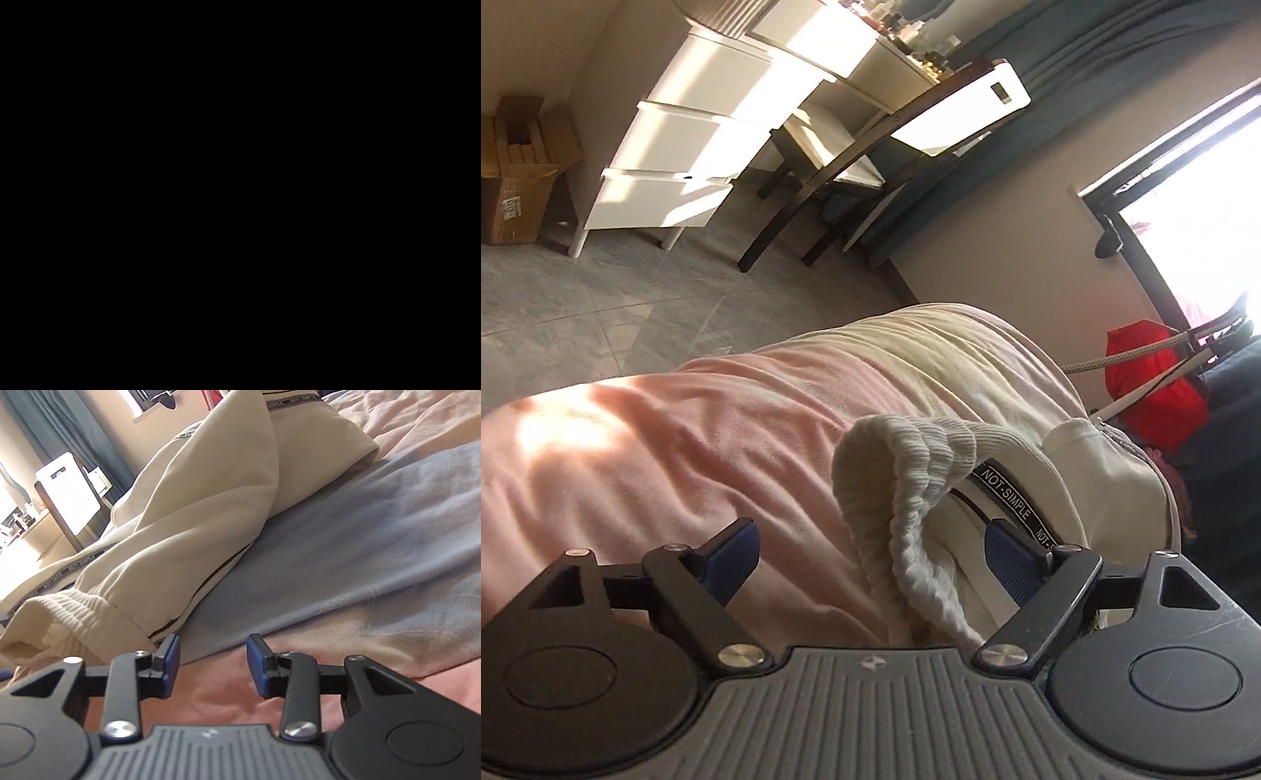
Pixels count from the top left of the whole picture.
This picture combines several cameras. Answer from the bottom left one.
> How far away from the viewer does the surface at (182,391) sit? Reply in plain English.
The camera sees the surface at (182,391) at a depth of 1.488 m.
> Seen from the camera, which is farther off, the surface at (239,764) or the surface at (303,469)? Reply in plain English.
Between the surface at (239,764) and the surface at (303,469), the object deeper in the scene is the surface at (303,469).
> Along the viewing direction, how far away is the surface at (28,413)? Reply in plain English.
From where the picture was taken, the surface at (28,413) is about 1.445 m away.
> When you look at this picture and think about how far things are from the camera, which would you say is nearer, the surface at (441,490) or the surface at (247,550)? Reply in plain English.
Of the surface at (441,490) and the surface at (247,550), the lower depth value goes to the surface at (441,490).
